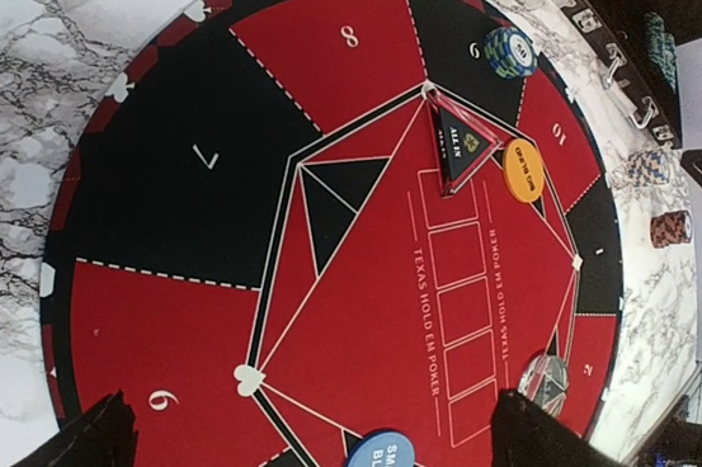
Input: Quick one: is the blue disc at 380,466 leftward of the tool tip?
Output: No.
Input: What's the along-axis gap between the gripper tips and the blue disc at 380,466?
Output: 67 millimeters in the pointing direction.
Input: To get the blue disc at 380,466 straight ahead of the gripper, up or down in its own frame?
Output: The gripper should go down.
